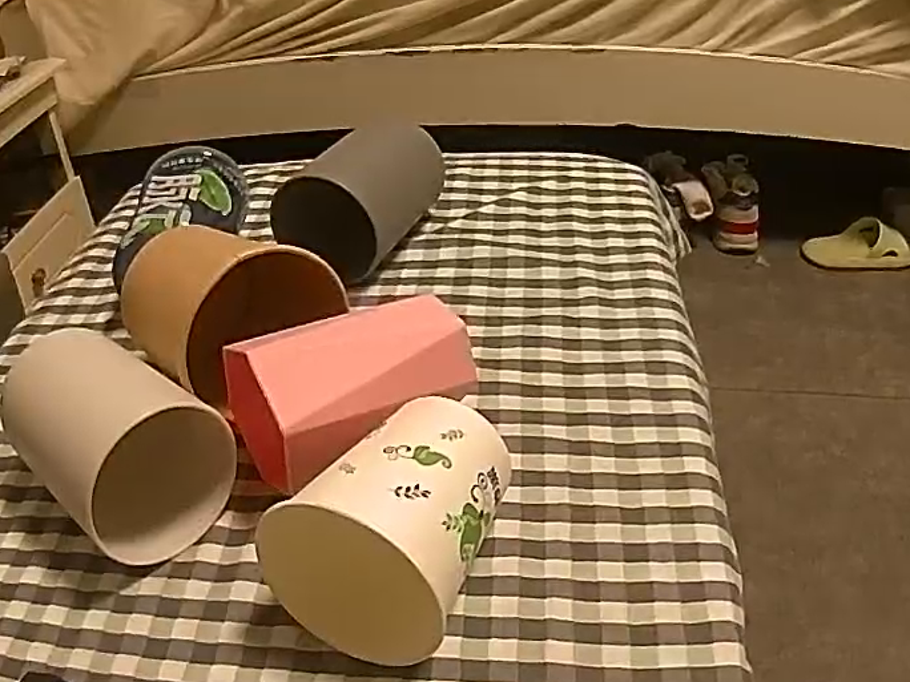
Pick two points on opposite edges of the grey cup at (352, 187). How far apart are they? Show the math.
True size ≈ 6.5 cm
Edge pixels: (318, 157), (405, 233)
Size in pixels = √((405 − 318)² + (233 − 157)²) = 116 px
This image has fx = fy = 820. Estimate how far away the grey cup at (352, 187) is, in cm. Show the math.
Distance from the camera = focal length × true size ÷ size in pixels = 820 × 6.5 ÷ 116 = 45.9 cm
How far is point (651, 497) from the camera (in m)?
0.328
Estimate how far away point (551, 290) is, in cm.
44.1
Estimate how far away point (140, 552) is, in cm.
31.7
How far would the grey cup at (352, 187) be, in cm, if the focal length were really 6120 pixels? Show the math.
Distance from the camera = focal length × true size ÷ size in pixels = 6120 × 6.5 ÷ 116 = 342.9 cm
